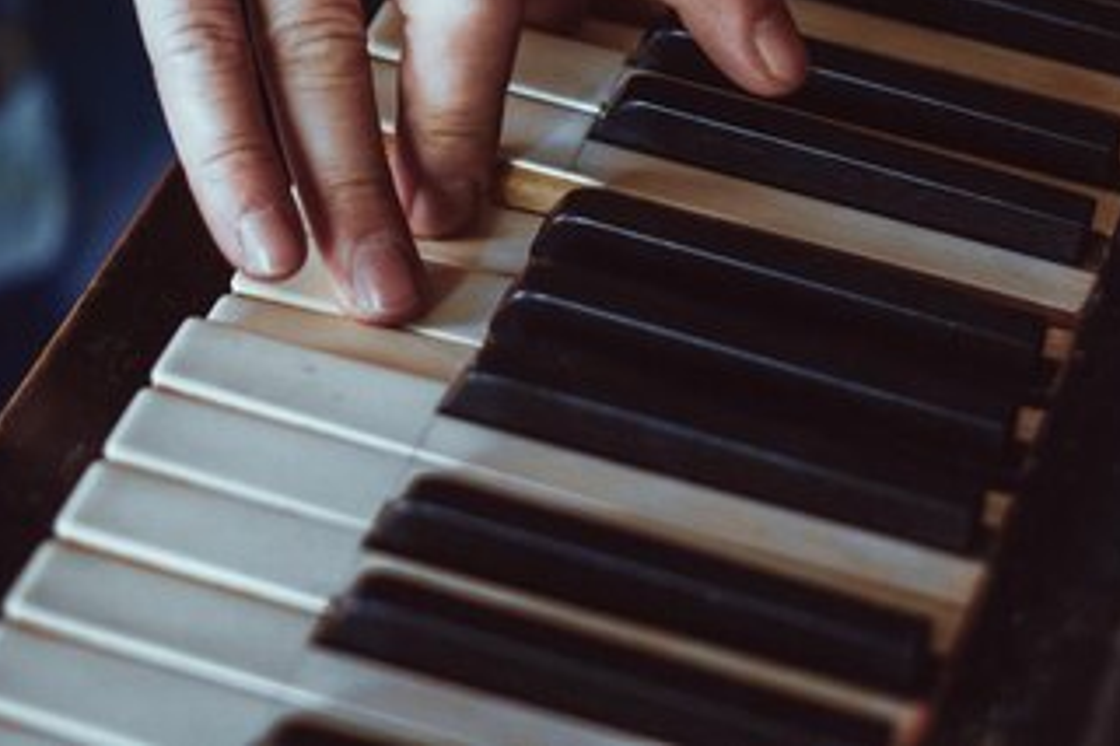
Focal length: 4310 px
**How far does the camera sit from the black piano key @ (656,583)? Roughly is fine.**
67 cm

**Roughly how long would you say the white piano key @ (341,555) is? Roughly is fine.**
13 cm

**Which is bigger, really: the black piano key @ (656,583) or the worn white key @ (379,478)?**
the worn white key

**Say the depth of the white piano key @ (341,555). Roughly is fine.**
67 cm

